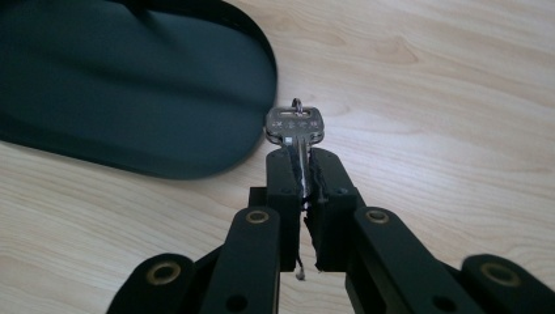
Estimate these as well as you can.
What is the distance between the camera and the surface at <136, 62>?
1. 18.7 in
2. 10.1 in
2
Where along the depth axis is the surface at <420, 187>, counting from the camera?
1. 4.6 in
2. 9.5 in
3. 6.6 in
2
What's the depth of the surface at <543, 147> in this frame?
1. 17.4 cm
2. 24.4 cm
2
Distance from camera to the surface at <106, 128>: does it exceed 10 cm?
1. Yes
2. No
1
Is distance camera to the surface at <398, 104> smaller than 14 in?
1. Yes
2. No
1
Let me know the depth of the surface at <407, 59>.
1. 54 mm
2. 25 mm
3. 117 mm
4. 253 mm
4
